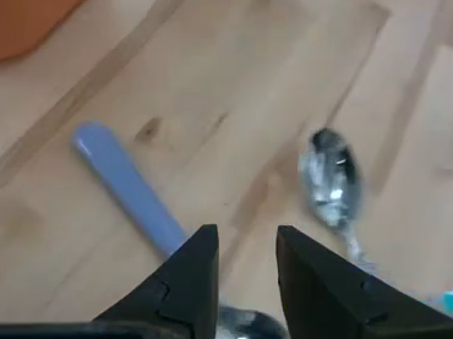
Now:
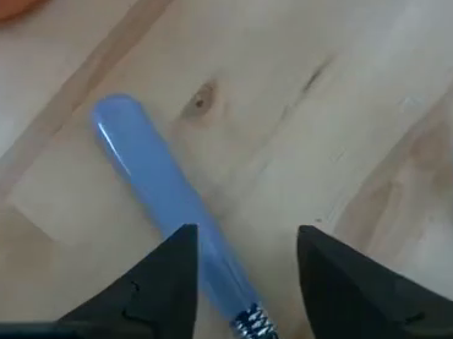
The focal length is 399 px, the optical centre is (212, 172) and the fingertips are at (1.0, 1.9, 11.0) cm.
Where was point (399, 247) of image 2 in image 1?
[272, 220]
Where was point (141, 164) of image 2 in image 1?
[112, 170]
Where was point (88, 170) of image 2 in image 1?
[69, 173]
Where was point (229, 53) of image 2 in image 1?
[167, 101]
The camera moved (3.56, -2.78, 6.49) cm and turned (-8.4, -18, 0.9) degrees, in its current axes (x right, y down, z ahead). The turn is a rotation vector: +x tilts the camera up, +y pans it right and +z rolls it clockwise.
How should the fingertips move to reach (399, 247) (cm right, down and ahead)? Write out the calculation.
Match in image 1: (272, 220)
Lens distortion: small
With the camera's turn undone = (272, 220) rotated by (8.4, 18, -0.9) degrees = (411, 161)
Disparity in y = 161 − 247 = -86 px
Pixels from centre = 161 − 172 = -11 px
Depth = (focal length × move down − pixels from centre × move ahead) ÷ disparity = (399 × (-2.78) − (-11) × 6.49) ÷ (-86) = (-1109.22 − (-71.39)) ÷ (-86) = -1037.83 ÷ (-86) = 12.1 cm
Right of the camera = (x − centre x) × depth ÷ focal length = (399 − 212) × 12.1 ÷ 399 = 5.7 cm
Down from the camera = (y − centre y) × depth ÷ focal length = (247 − 172) × 12.1 ÷ 399 = 2.3 cm
Offset = (right, down, depth) − fingertips = (5.7, 2.3, 12.1) − (1.0, 1.9, 11.0) = (4.7, 0.4, 1.1) cm
Between the fingers? maybe
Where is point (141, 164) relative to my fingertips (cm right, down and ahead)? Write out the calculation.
Match in image 1: (112, 170)
Lens distortion: small
With the camera's turn undone = (112, 170) rotated by (8.4, 18, -0.9) degrees = (239, 112)
Disparity in x = 239 − 141 = 98 px
Pixels from centre = 239 − 212 = 27 px
Depth = (focal length × move right − pixels from centre × move ahead) ÷ disparity = (399 × 3.56 − 27 × 6.49) ÷ 98 = (1420.44 − 175.23) ÷ 98 = 1245.21 ÷ 98 = 12.7 cm
Right of the camera = (x − centre x) × depth ÷ focal length = (141 − 212) × 12.7 ÷ 399 = -2.3 cm
Down from the camera = (y − centre y) × depth ÷ focal length = (164 − 172) × 12.7 ÷ 399 = -0.3 cm
Offset = (right, down, depth) − fingertips = (-2.3, -0.3, 12.7) − (1.0, 1.9, 11.0) = (-3.3, -2.2, 1.7) cm
Between the fingers? no
